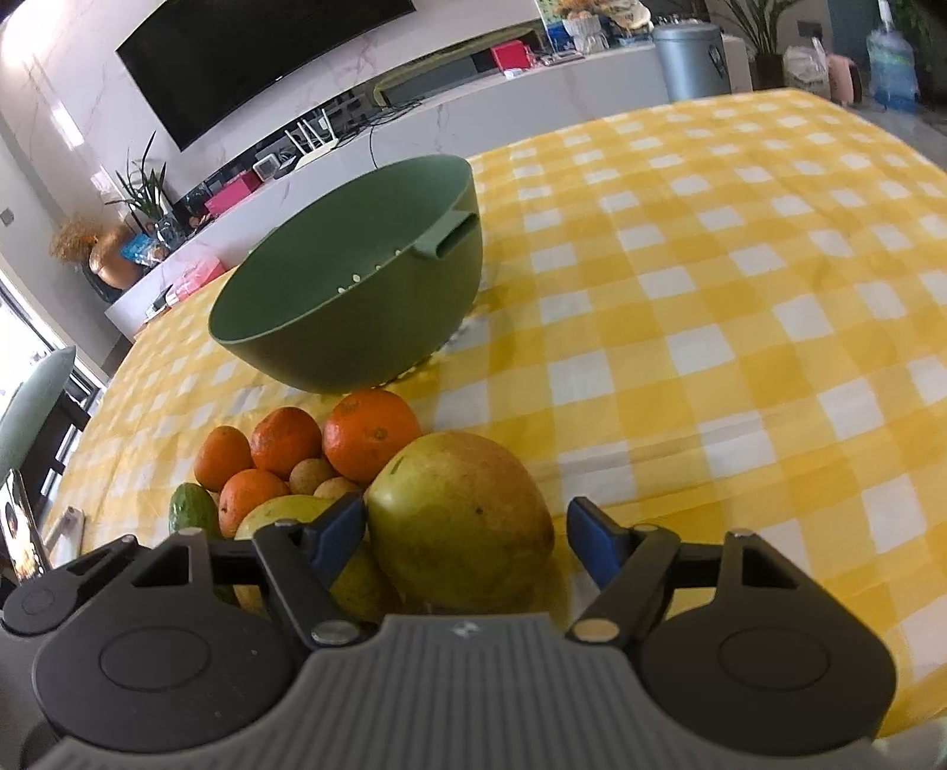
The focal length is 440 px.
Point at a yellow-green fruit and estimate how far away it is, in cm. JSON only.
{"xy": [458, 517], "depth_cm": 13.2}
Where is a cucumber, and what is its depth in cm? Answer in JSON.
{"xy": [192, 506], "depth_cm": 22.1}
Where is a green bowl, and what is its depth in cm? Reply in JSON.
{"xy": [370, 279], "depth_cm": 19.1}
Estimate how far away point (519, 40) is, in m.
1.360
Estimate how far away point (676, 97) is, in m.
1.161
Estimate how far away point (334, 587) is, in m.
0.141
